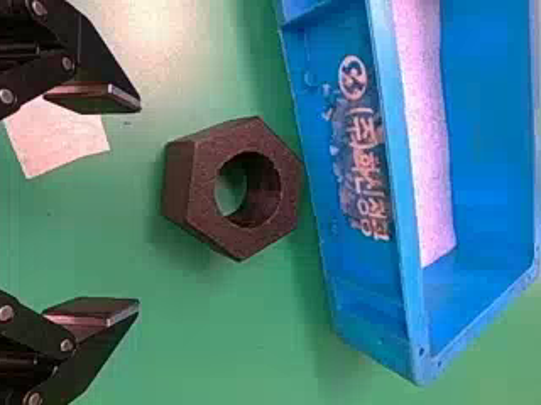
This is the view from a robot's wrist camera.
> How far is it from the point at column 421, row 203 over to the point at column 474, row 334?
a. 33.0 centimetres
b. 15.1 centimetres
b
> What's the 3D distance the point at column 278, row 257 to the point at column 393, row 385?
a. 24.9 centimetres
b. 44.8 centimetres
a
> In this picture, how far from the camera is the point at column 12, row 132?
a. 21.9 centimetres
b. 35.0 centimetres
a
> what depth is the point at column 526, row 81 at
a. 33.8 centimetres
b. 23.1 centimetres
a
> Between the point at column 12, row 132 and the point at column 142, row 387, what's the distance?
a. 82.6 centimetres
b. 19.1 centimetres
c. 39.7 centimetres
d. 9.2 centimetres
b
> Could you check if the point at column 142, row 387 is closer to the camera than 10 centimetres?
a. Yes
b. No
b
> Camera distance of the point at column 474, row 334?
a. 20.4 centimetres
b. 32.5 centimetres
b
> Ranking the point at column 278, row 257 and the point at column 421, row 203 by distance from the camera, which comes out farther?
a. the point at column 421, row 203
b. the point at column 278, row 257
a
